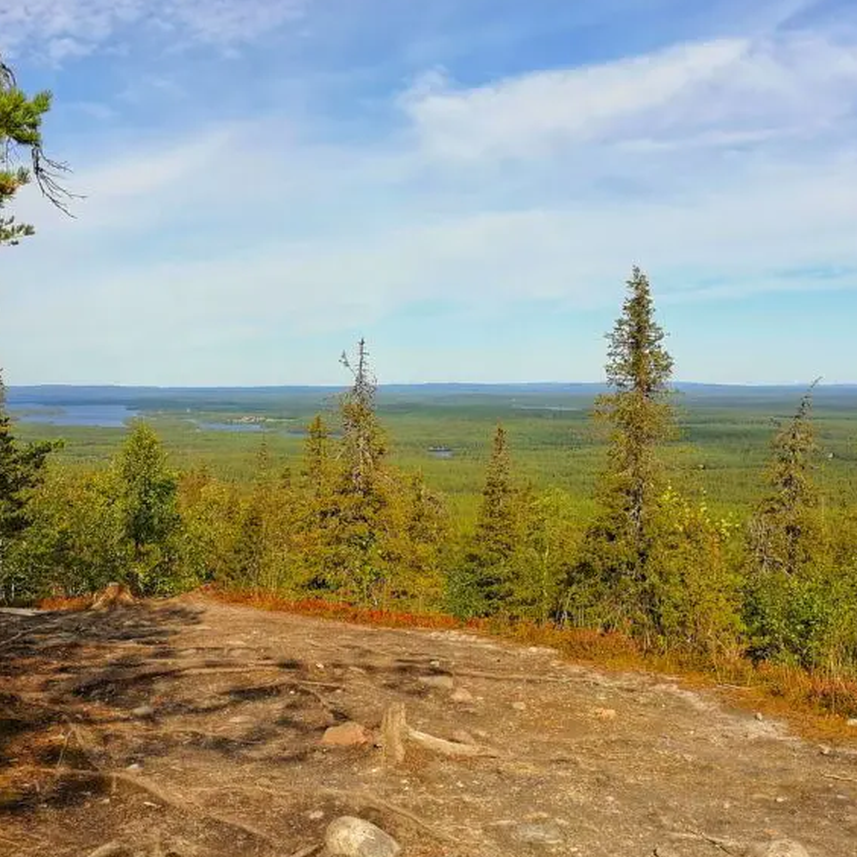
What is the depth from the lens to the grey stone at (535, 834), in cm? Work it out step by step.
Edge pixels: (515, 830), (561, 838)
Actual size across the line of sight: about 33.7 cm
Apparent size = sqrt((561 - 515)^2 + (838 - 830)^2) = 47 px
Focal length: about 780 px
Distance = focal length * actual size / apparent size = 780 * 33.7 / 47 = 559.3 cm
